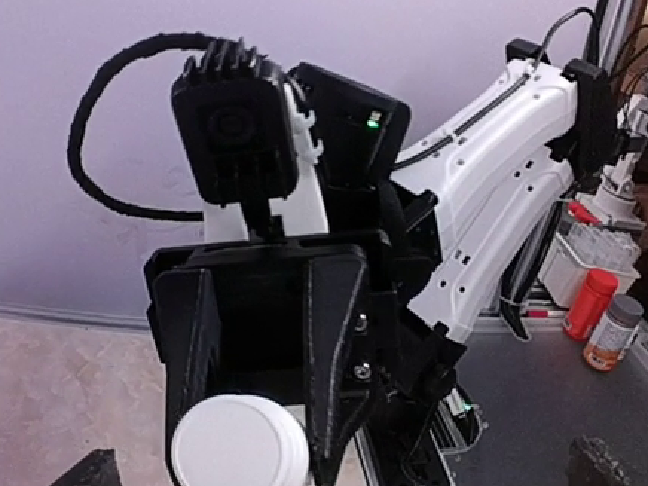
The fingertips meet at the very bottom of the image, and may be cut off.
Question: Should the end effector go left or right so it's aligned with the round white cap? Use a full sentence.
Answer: Relative to my fingers, the round white cap is on my left.

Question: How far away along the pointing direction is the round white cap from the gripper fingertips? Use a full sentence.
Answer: Along where the gripper points, the separation between its tips and the round white cap is 12 millimeters.

